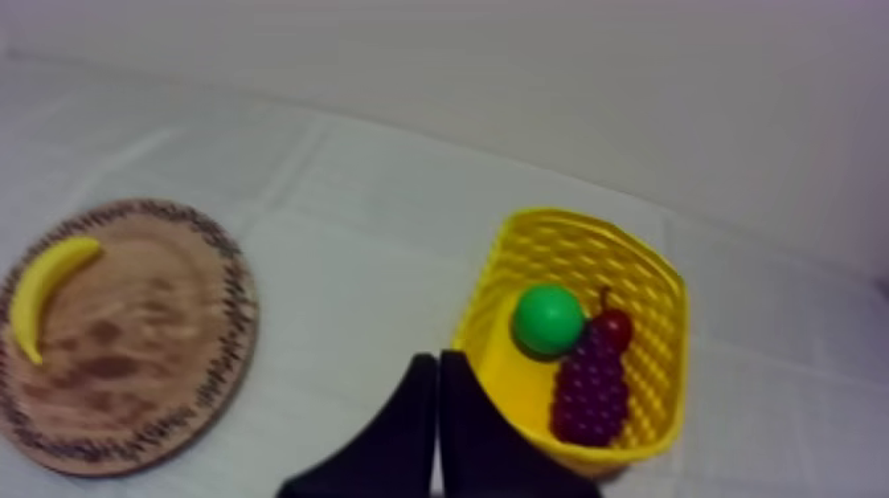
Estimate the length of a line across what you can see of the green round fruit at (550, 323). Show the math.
Actual size: about 6.3 cm
Endpoints: (516, 306), (578, 338)
Apparent size = sqrt((578 - 516)^2 + (338 - 306)^2) = 70 px
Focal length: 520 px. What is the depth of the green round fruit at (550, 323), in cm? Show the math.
Depth = focal length * actual size / apparent size = 520 * 6.3 / 70 = 46.8 cm
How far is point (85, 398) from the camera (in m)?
0.35
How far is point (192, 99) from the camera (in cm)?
63.8
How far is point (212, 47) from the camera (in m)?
0.63
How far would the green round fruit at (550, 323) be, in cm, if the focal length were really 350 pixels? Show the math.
Depth = focal length * actual size / apparent size = 350 * 6.3 / 70 = 31.5 cm
